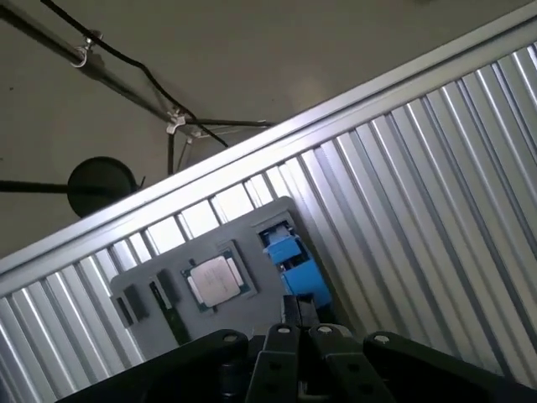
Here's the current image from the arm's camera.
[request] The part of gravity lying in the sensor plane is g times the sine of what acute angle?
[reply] about 2°
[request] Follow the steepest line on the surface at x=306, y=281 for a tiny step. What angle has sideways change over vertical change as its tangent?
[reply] about 85°
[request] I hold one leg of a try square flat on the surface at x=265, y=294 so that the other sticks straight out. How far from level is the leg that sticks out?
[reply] about 87°
